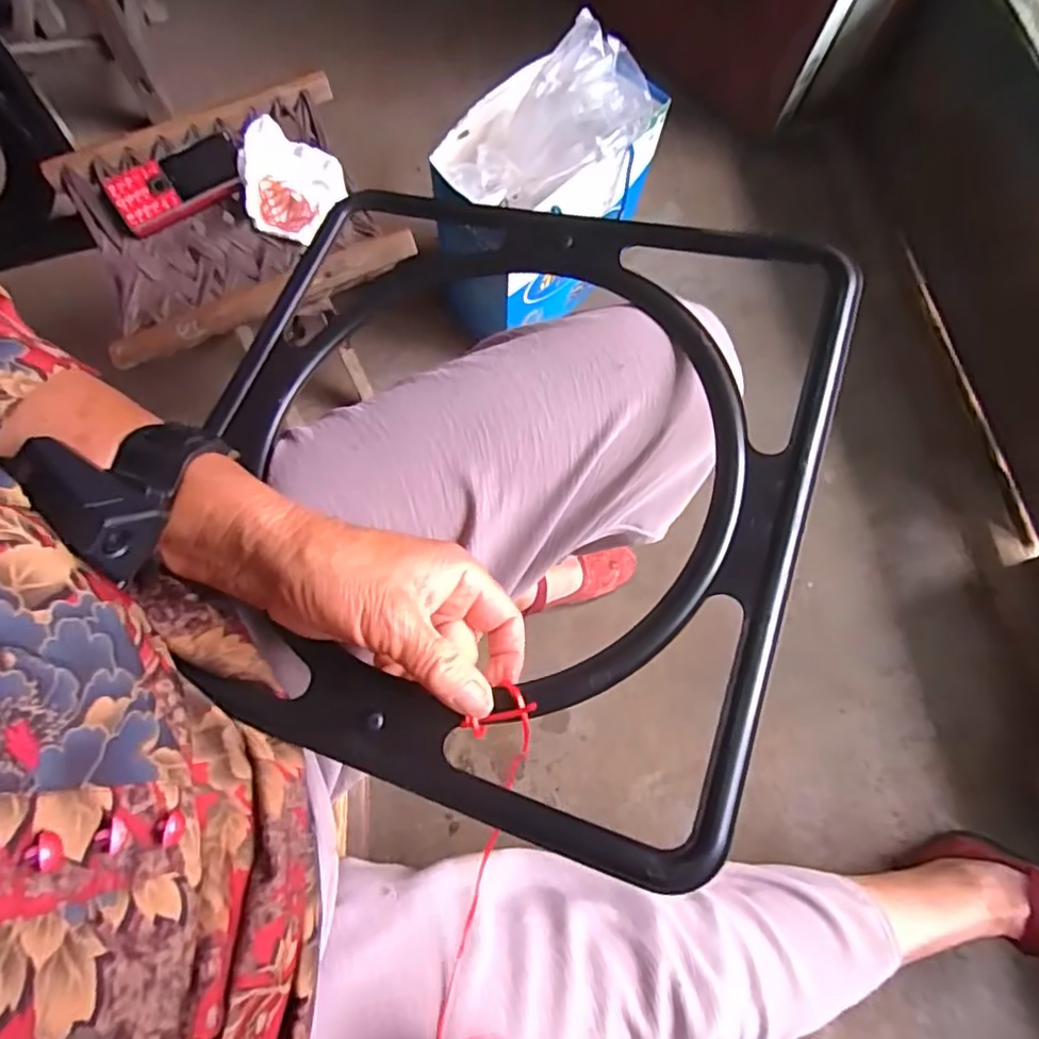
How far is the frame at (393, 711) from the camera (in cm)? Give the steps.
Edges: (668, 224), (519, 840)
Real span across the view ≈ 34.0 cm
Span in pixels = sqrt((668 - 519)^2 + (840 - 224)^2) = 634 px
Focal length ≈ 640 px
Distance from the camera = focal length * real span / span in pixels = 640 * 34.0 / 634 = 34.3 cm
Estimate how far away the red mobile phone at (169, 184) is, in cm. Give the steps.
Edges: (110, 205), (237, 152)
Real span across the view ≈ 12.9 cm
Span in pixels = sqrt((237 - 110)^2 + (205 - 152)^2) = 138 px
Distance from the camera = focal length * real span / span in pixels = 640 * 12.9 / 138 = 59.8 cm
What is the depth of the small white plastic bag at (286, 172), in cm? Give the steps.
Edges: (243, 133), (345, 198)
Real span across the view ≈ 11.5 cm
Span in pixels = sqrt((345 - 243)^2 + (198 - 133)^2) = 121 px
Distance from the camera = focal length * real span / span in pixels = 640 * 11.5 / 121 = 60.8 cm
